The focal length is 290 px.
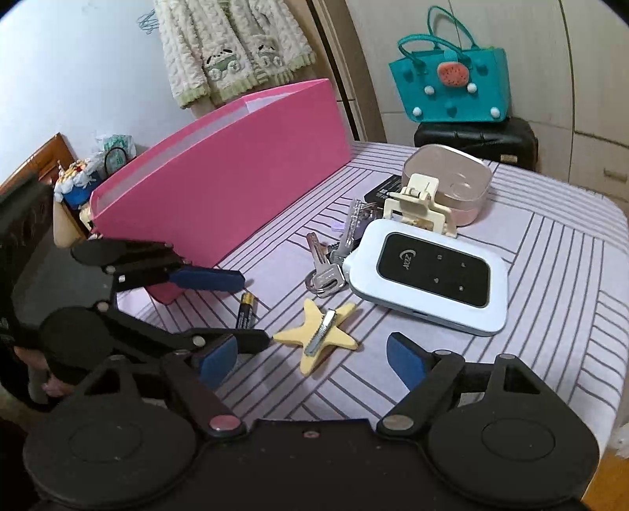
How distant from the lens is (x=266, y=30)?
0.837 meters

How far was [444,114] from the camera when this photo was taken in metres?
0.653

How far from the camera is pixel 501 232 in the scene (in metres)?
0.190

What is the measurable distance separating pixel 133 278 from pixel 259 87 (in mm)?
1037

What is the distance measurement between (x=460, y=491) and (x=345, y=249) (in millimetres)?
181

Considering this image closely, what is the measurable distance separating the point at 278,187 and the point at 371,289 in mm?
181

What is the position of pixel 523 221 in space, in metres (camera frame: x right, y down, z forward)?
(0.173, -0.042, 0.190)

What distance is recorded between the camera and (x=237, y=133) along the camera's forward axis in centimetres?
23.9

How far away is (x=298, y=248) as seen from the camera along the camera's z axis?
253 mm

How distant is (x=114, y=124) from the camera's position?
43.53 inches

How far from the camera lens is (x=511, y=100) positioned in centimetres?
60.6

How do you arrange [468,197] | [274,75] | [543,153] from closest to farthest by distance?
[468,197] < [543,153] < [274,75]

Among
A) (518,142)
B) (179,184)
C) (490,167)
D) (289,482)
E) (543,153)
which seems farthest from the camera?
(543,153)

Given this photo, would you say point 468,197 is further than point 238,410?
Yes

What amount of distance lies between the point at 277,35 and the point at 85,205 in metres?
1.102

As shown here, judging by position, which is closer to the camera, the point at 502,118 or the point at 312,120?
the point at 312,120

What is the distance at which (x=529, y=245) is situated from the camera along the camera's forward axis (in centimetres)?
17.2

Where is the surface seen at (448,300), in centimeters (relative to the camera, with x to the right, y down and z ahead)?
(7.5, 1.5, 14.7)

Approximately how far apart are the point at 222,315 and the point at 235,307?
0.013m

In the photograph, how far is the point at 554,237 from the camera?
0.548 feet

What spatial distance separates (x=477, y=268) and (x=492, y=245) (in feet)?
0.155

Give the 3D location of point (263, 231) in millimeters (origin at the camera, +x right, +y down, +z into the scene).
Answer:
(-48, -42, 292)

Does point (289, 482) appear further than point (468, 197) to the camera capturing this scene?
No
